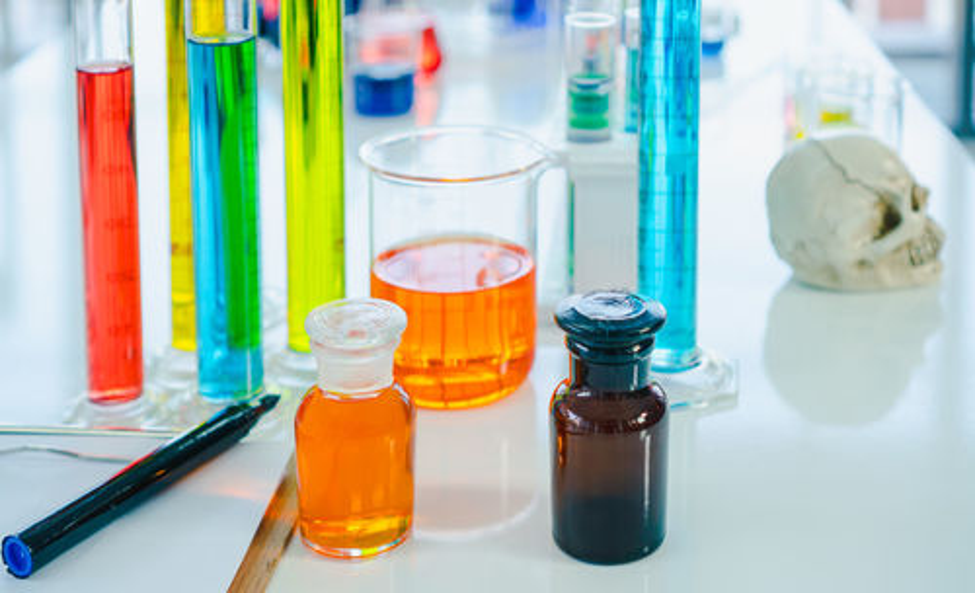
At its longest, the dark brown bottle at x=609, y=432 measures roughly ten centimetres.
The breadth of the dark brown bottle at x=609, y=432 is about four centimetres.
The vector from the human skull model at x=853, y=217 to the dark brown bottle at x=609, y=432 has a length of twenty-eight centimetres.
